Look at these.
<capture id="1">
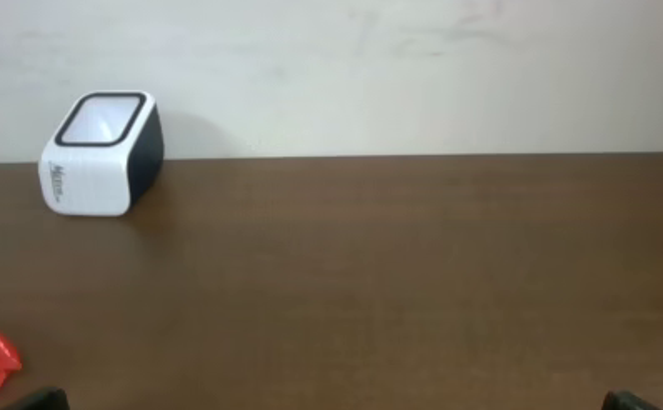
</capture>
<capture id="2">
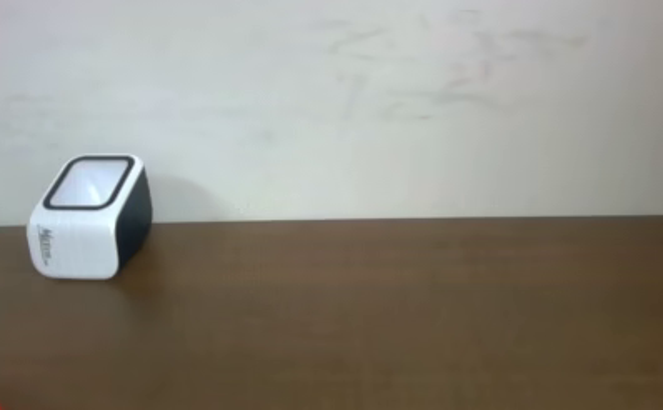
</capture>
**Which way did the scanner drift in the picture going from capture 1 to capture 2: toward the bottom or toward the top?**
toward the bottom

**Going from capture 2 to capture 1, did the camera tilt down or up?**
down

